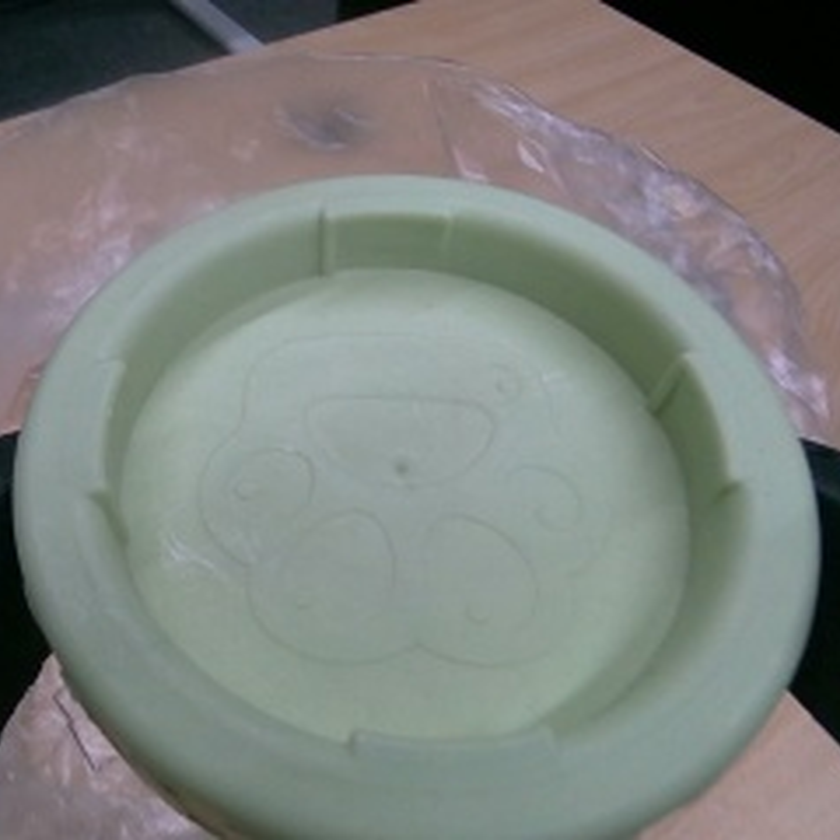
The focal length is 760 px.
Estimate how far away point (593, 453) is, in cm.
8.4
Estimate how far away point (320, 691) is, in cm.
7.0
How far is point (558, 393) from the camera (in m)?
0.088
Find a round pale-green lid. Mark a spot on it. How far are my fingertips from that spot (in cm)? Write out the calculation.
Where the fingertips would meet: pixel (376, 470), depth ~ 11.4 cm
Round pale-green lid: pixel (418, 516), depth ~ 8.0 cm
Forward = object depth - fingertip depth = 8.0 - 11.4 = -3.4 cm
Right of the fingertips ~ 0.1 cm
Down from the fingertips ~ 0.3 cm
Total distance = sqrt(forward**2 + right**2 + down**2) = sqrt((-3.4)**2 + 0.1**2 + 0.3**2) = 3.4 cm
